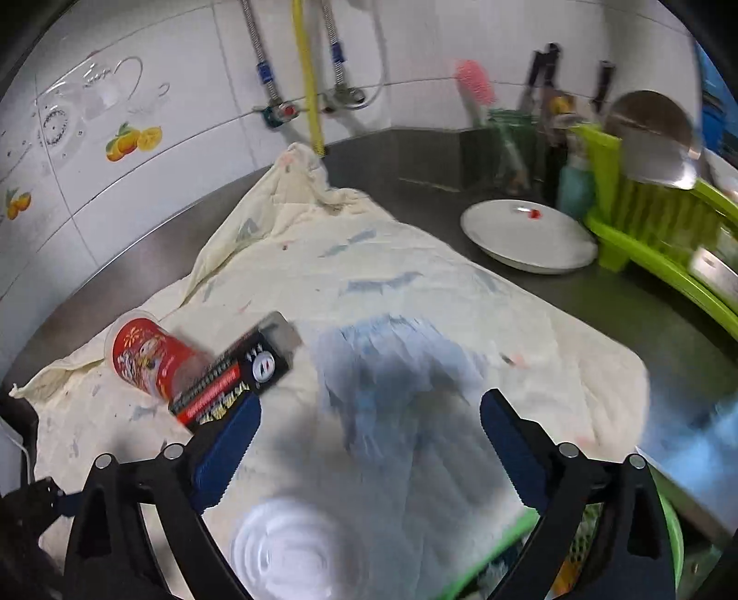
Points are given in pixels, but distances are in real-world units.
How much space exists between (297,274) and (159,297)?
9.55 inches

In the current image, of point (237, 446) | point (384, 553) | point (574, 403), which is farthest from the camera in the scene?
point (574, 403)

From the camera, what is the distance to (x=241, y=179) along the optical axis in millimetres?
408

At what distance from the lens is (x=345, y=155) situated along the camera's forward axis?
50.1cm

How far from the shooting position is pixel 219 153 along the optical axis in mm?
368

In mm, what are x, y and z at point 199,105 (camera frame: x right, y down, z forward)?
(-266, -330, 298)

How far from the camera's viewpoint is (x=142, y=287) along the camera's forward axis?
361mm

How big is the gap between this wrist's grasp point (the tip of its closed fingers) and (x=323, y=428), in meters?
0.10

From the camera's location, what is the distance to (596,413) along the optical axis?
15.5 cm

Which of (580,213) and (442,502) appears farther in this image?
(580,213)

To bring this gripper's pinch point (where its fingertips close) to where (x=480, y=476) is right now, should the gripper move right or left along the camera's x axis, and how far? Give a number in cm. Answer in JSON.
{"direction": "right", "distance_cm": 7.2}

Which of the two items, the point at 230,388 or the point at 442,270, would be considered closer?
the point at 230,388

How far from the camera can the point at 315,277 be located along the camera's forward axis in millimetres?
345

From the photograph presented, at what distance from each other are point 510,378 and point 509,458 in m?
0.14

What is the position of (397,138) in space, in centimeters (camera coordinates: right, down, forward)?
(6.4, -37.9, 52.6)

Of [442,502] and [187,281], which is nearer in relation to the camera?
[442,502]

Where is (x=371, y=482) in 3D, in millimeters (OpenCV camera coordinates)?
(2, 113, 167)

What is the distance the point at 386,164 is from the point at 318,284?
386 mm

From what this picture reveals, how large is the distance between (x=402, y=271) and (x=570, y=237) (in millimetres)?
250

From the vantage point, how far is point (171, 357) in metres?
0.20

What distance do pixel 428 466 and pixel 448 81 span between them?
0.58 m

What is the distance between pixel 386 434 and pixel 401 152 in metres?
0.57

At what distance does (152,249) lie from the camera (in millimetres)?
352

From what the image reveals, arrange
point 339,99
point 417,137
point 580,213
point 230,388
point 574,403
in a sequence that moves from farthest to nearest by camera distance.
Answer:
1. point 417,137
2. point 339,99
3. point 580,213
4. point 230,388
5. point 574,403

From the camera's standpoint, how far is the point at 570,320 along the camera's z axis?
220mm

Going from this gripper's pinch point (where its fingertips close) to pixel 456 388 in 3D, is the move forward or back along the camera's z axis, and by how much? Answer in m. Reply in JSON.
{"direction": "forward", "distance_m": 0.066}

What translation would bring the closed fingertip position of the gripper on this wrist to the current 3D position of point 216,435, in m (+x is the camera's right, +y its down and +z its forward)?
(-0.049, 0.002, -0.054)
